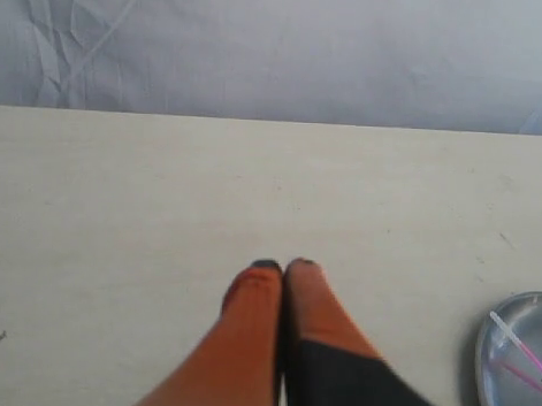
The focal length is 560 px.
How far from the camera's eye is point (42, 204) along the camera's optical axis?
1.423 feet

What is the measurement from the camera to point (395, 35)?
77.5 centimetres

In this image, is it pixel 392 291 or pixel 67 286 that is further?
pixel 392 291

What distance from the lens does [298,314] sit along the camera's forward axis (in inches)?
3.71

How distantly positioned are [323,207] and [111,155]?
7.91 inches

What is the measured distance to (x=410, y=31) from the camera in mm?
779

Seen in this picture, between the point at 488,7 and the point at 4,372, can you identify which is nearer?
the point at 4,372

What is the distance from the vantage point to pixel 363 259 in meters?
0.505

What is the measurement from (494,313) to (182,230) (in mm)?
265

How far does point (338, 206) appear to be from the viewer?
21.70 inches

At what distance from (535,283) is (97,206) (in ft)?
1.355

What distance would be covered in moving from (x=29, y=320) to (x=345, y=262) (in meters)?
0.251

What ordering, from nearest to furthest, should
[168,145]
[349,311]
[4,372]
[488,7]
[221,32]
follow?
[4,372] < [349,311] < [168,145] < [221,32] < [488,7]

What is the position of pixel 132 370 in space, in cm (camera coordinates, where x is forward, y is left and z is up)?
(36.1, 8.4, -10.2)

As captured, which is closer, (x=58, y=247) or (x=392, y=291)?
(x=58, y=247)

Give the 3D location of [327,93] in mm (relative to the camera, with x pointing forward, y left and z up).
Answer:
(820, -83, 161)

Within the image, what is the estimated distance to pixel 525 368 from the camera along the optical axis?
46.2 cm

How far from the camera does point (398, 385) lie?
0.076 m

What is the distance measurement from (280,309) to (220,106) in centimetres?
70.1

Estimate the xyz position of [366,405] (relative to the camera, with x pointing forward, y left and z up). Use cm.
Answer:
(7.0, -1.1, -2.4)

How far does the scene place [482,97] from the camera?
3.038ft

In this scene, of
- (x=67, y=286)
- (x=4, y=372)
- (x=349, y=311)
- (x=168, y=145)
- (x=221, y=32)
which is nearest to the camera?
(x=4, y=372)
